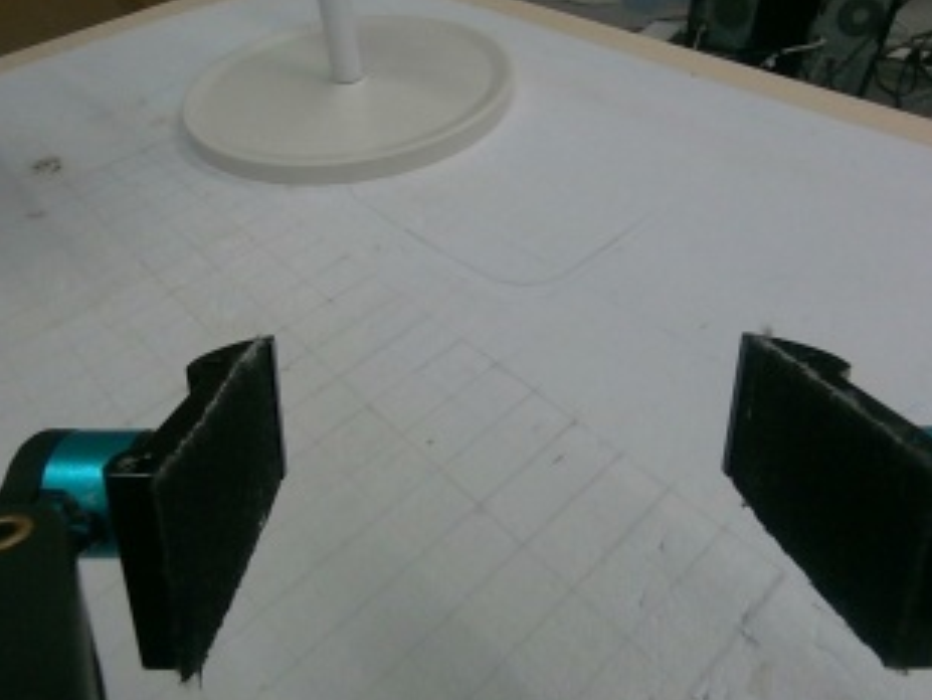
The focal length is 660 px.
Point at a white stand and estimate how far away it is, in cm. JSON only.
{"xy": [303, 119], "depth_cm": 38.0}
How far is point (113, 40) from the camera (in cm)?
52.4
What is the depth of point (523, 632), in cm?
18.3
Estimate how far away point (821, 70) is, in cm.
145.0
